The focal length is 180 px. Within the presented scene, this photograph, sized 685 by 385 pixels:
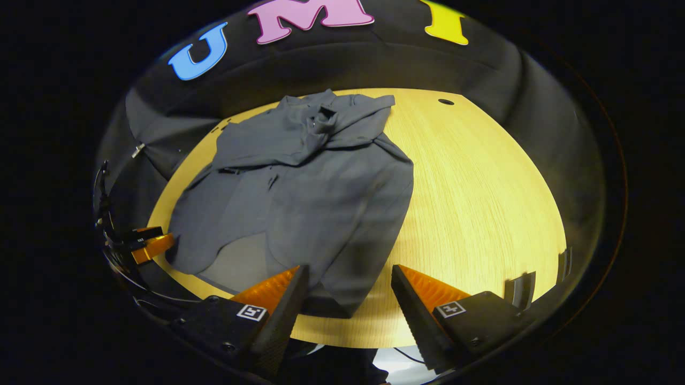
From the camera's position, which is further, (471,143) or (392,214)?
(471,143)

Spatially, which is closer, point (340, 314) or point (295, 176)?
point (340, 314)

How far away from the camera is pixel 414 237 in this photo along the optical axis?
18.7 centimetres

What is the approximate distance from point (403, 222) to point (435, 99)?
0.52 metres

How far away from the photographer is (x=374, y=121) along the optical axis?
0.31 meters

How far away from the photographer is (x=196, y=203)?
0.941ft

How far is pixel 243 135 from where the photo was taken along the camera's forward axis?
1.314ft

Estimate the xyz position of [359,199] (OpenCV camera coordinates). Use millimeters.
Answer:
(21, 4, 229)

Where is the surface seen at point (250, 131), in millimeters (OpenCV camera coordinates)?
(-265, -211, 405)

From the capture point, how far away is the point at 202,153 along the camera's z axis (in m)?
0.47

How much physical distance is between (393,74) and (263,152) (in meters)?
0.53

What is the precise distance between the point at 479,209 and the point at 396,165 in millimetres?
150

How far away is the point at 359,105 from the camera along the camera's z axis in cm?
33.8

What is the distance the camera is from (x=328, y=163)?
0.959 feet

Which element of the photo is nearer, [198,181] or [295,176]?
[295,176]

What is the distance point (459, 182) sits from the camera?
0.22 meters

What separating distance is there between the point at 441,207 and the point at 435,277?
0.10 m
